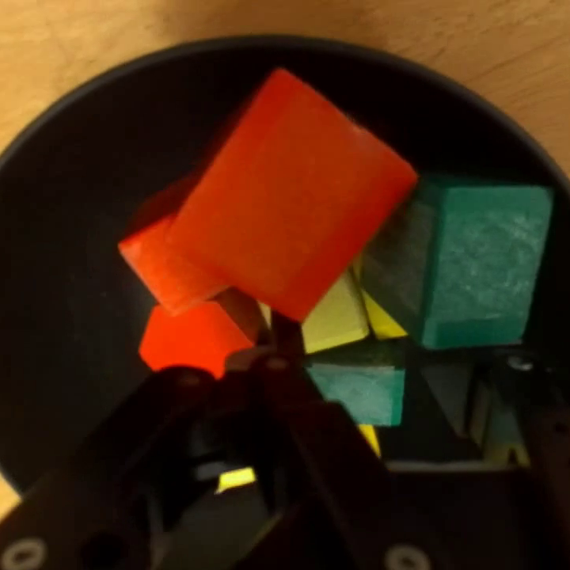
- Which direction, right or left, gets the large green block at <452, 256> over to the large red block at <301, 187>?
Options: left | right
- left
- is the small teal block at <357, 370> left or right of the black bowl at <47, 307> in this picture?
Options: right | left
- right
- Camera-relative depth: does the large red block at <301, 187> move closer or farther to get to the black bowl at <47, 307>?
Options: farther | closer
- farther
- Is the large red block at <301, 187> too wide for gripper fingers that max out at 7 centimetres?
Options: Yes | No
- No
